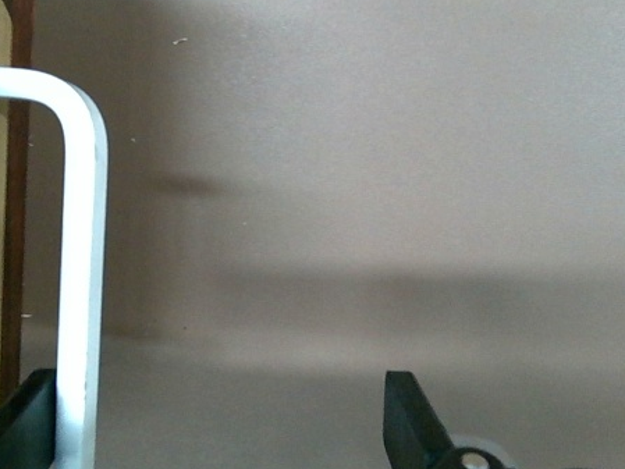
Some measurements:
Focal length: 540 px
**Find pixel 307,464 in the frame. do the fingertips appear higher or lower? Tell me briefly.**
The fingertips are higher in the frame.

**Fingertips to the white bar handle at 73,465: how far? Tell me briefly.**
It's 4.9 cm.

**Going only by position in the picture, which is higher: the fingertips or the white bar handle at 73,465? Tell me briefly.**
The fingertips are higher in the picture.

